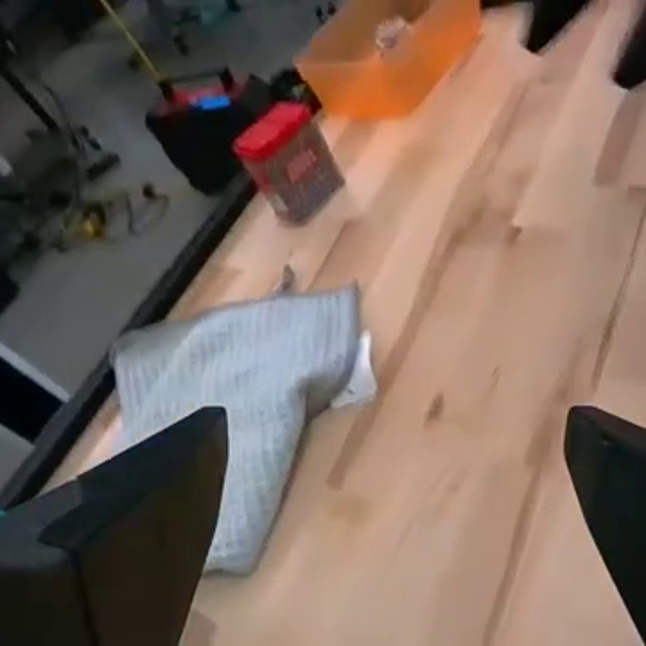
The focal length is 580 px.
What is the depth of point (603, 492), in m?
0.093
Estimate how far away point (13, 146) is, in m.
3.635
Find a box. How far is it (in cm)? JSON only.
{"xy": [370, 83], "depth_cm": 55.9}
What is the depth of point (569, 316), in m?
0.360
